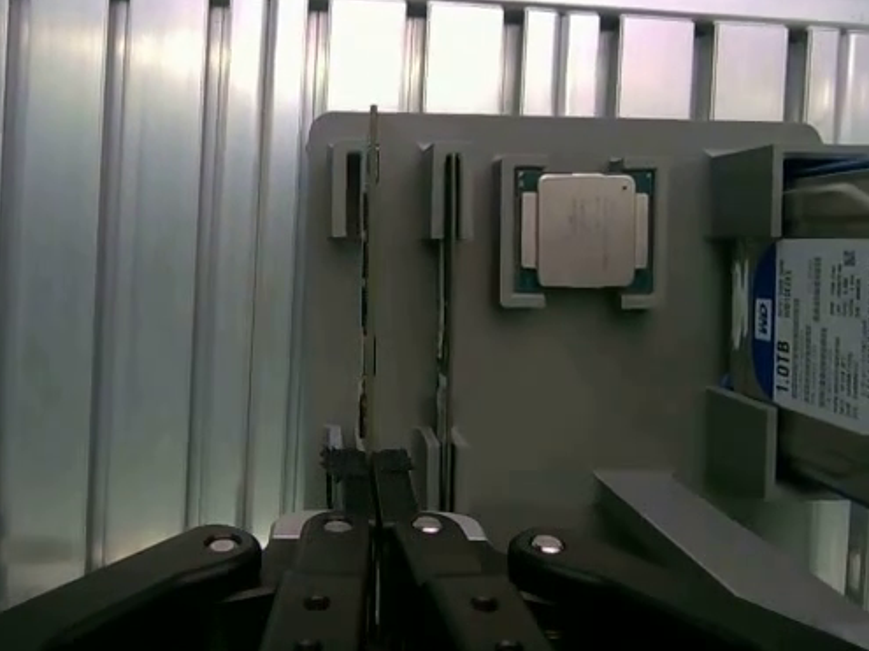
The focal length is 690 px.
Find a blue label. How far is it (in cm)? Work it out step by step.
Location: (764, 307)
Endpoints: (762, 257), (762, 390)
Size in the image = 390 - 257 = 133 px
Physical size: about 4.9 cm
Distance = focal length * physical size / size in the image = 690 * 4.9 / 133 = 25.4 cm
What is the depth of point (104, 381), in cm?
27.8
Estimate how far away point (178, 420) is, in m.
0.279
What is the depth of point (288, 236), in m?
0.280
